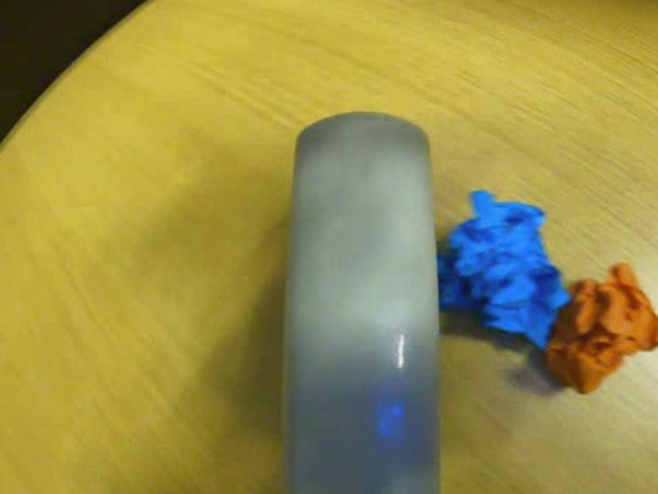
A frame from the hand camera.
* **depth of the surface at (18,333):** 204 millimetres
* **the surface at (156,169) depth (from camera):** 206 millimetres
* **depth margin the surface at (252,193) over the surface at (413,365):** 96 millimetres
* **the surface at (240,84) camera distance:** 211 millimetres
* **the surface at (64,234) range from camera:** 214 millimetres
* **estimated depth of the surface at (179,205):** 194 millimetres
